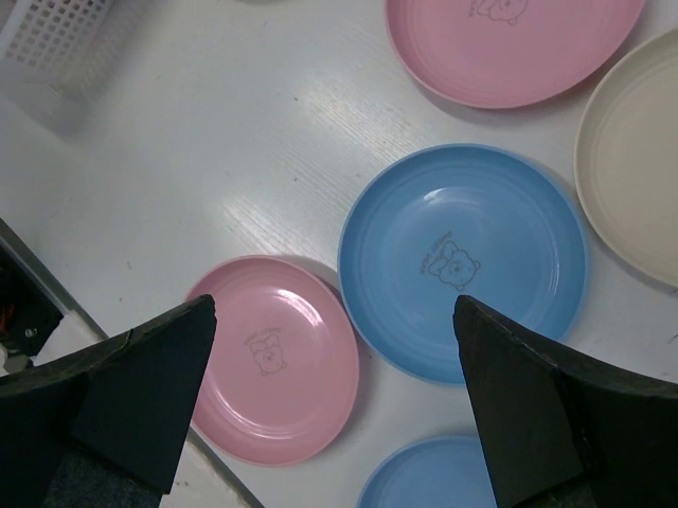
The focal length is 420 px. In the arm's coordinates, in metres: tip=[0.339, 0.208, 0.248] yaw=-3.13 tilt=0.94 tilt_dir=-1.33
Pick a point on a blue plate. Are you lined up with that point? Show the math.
Blue plate: pixel (461, 265)
Where the gripper would land if lowered straight down: (422, 280)
Offset right in the picture ≈ 0.034 m
Offset up in the picture ≈ 0.013 m
Picture right, in the arm's axes = (cos(yaw), sin(yaw)) = (cos(-3.13), sin(-3.13)) = (-1.000, -0.012)
Picture up, in the arm's axes = (-sin(yaw), cos(yaw)) = (0.012, -1.000)
Move = offset right * picture right + offset up * picture up = 0.034 * (-1.000, -0.012) + 0.013 * (0.012, -1.000) = (-0.034, -0.013) m
New position = tip + move = (0.339, 0.208) + (-0.034, -0.013) = (0.305, 0.195) m
Distance to move = sqrt((-0.034)^2 + (-0.013)^2) = 0.036 m
Lined up (within 0.02 m)? 0.036 >= 0.02, so no
